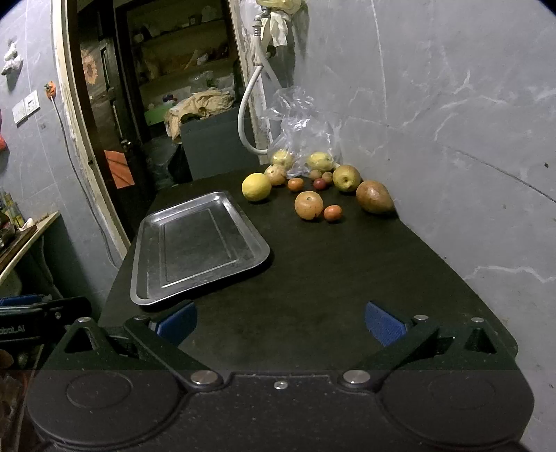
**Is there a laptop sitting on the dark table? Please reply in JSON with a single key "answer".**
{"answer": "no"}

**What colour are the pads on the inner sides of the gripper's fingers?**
Blue

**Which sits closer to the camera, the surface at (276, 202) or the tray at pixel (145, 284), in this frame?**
tray at pixel (145, 284)

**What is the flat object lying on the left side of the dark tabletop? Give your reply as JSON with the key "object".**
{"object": "metal tray"}

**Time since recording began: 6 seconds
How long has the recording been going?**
The recording has been going for 6 seconds.

